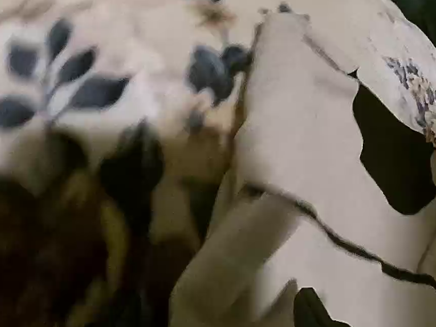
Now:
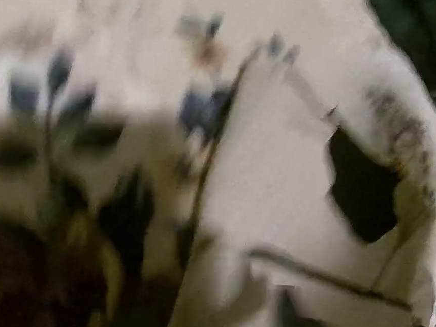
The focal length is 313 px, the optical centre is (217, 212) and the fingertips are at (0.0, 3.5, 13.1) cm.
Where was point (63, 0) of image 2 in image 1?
out of view
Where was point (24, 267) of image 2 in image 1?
[16, 230]
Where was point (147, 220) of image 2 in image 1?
[155, 179]
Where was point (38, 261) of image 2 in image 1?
[32, 224]
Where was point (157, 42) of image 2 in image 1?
[159, 10]
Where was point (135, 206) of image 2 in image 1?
[142, 163]
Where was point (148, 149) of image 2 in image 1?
[153, 108]
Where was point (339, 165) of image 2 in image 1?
[366, 130]
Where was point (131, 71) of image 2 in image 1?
[133, 35]
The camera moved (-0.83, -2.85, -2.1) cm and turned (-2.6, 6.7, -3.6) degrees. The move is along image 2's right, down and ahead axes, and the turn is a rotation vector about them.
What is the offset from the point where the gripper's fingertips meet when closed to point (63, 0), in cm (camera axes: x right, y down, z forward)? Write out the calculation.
Same point in image 1: out of view, so can't triangulate
Depth by eye ≈ 13.5 cm
Right of the camera ≈ -9.0 cm
Down from the camera ≈ -12.4 cm
Offset = (right, down, depth) - fingertips = (-9.0, -12.4, 13.5) - (0.0, 3.5, 13.1) = (-9.0, -15.9, 0.4) cm
Between the fingers? no
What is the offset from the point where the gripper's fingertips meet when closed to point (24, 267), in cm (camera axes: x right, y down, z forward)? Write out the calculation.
Same point in image 1: (16, 230)
Lens distortion: too large to triangulate
Depth by eye ≈ 12.3 cm
Right of the camera ≈ -8.9 cm
Down from the camera ≈ 2.5 cm
Offset = (right, down, depth) - fingertips = (-8.9, 2.5, 12.3) - (0.0, 3.5, 13.1) = (-8.9, -1.0, -0.8) cm
Between the fingers? no
